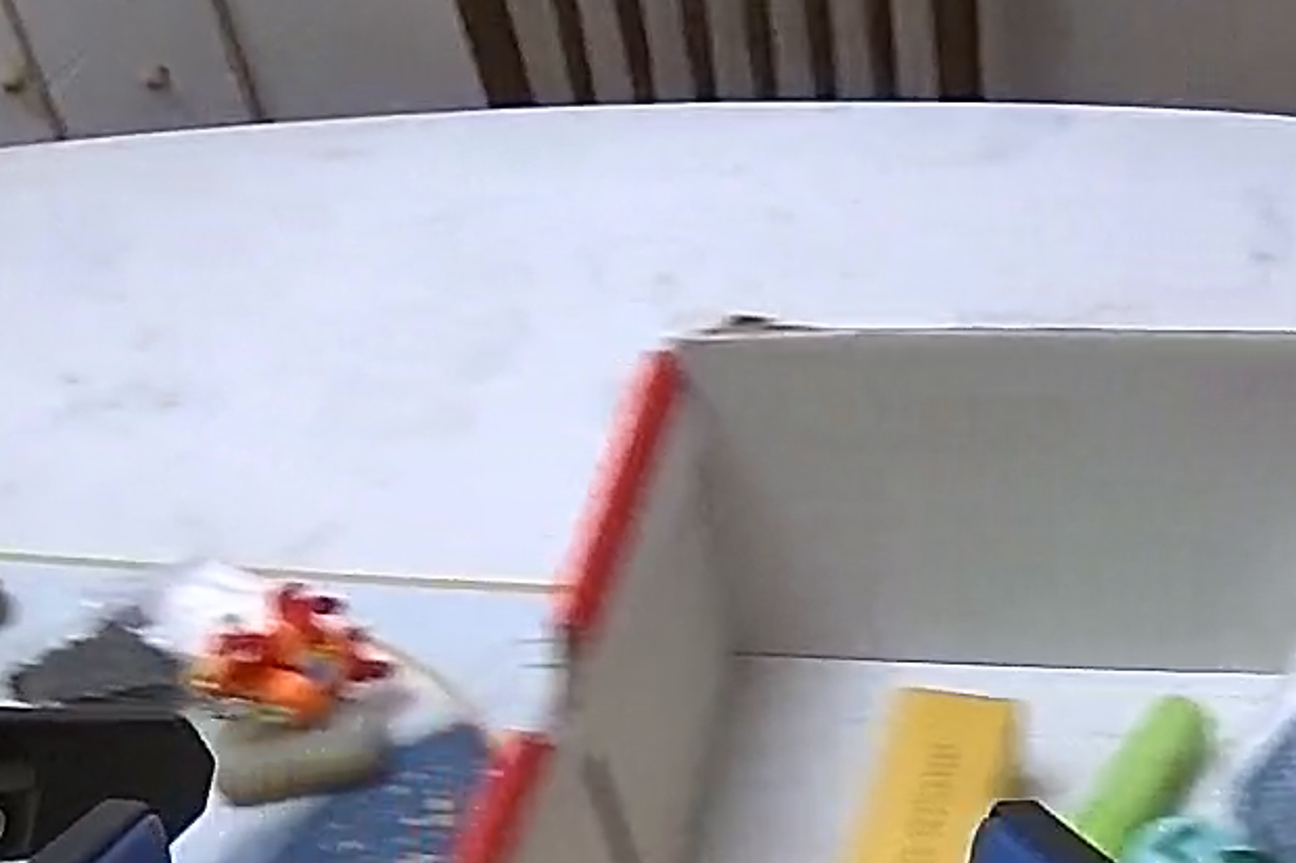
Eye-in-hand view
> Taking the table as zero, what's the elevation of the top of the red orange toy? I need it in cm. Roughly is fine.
4 centimetres
